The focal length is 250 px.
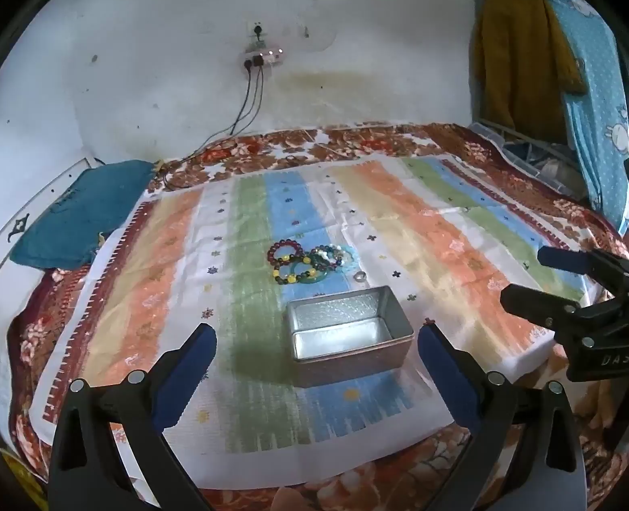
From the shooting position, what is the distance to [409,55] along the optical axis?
0.859m

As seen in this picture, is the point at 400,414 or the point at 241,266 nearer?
the point at 400,414

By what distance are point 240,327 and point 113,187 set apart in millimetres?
773

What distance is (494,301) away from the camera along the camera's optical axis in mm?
351

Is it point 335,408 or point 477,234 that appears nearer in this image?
point 335,408

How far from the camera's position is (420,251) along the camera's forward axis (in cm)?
47.1

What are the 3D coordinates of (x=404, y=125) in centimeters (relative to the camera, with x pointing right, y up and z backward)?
(45.5, 66.6, -108.1)

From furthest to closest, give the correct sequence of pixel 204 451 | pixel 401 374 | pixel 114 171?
pixel 114 171
pixel 401 374
pixel 204 451

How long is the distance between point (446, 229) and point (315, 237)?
0.311 m

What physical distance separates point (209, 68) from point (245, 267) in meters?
0.932

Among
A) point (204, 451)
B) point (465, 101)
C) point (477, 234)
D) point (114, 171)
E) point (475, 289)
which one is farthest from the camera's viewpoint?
point (465, 101)

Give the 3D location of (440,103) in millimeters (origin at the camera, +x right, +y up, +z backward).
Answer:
(683, 829, -1032)

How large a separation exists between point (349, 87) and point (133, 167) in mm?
1012

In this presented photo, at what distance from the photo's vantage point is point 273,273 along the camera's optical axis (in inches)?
17.61

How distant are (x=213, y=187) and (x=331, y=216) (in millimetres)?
453

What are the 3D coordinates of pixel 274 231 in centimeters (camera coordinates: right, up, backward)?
(-9.0, 5.3, -55.3)

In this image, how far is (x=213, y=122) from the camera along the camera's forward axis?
0.921 metres

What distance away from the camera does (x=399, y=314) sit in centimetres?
29.5

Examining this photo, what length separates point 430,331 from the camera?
0.323 feet

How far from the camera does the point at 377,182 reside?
0.731m

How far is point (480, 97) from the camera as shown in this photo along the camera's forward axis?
948 mm

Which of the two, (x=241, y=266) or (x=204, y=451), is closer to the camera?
(x=204, y=451)

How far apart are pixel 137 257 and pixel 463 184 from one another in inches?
40.54
